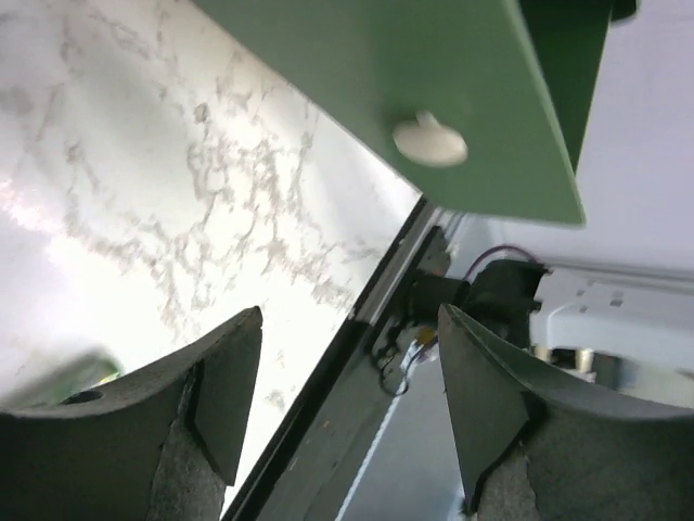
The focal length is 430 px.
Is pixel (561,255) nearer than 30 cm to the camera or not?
Nope.

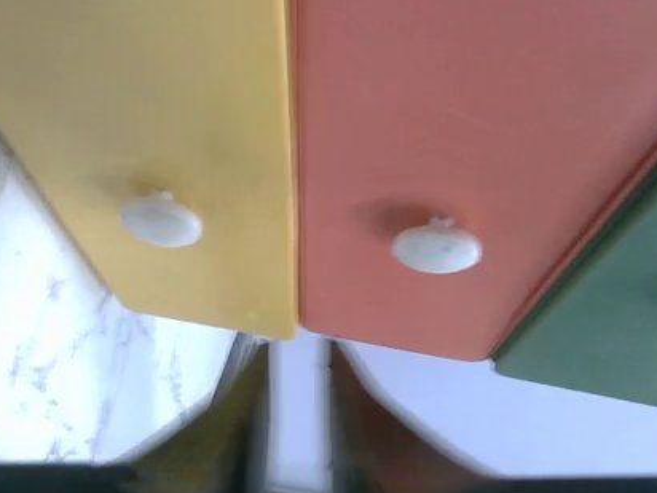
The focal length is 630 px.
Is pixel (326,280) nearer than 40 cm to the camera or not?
Yep.

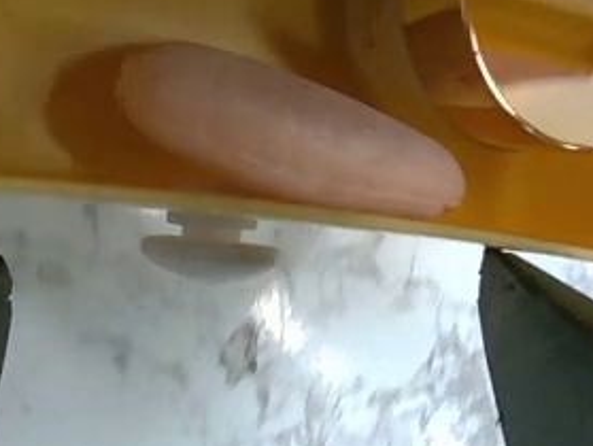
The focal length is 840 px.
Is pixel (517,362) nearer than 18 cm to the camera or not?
Yep.

